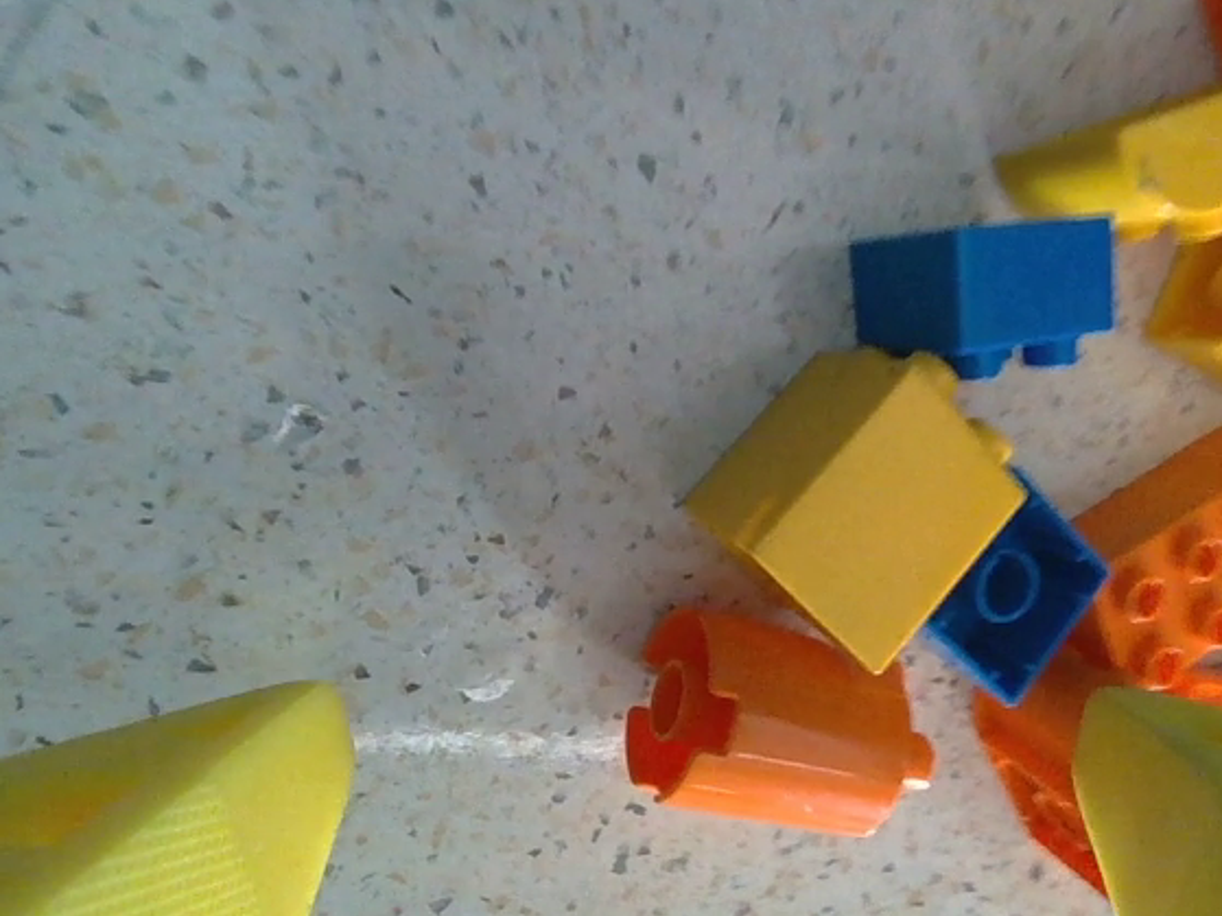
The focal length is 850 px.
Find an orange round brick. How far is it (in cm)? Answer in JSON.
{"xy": [777, 724], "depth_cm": 12.8}
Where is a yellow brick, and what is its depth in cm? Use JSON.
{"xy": [858, 501], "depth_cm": 12.7}
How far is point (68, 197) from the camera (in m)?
0.115
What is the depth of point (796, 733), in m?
0.130
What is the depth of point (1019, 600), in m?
0.152
